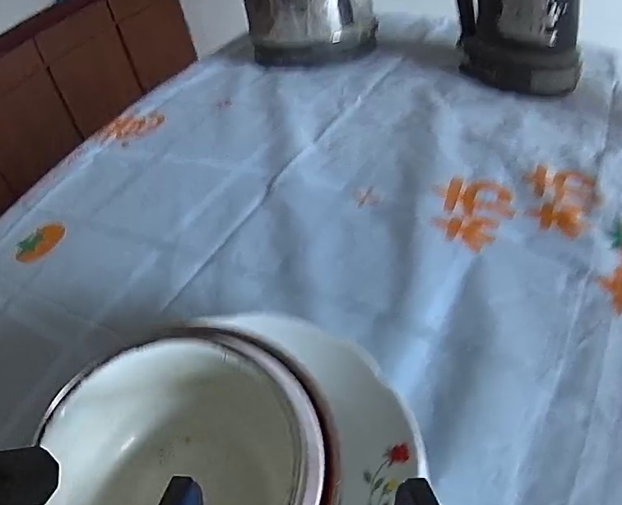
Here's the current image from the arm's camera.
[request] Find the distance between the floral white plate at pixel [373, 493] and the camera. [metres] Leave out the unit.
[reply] 0.187
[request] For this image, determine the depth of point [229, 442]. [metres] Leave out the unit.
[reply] 0.198
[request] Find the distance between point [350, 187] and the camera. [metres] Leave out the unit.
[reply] 0.393
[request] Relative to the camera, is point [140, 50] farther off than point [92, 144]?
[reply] yes
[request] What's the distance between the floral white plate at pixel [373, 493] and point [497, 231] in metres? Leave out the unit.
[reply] 0.213
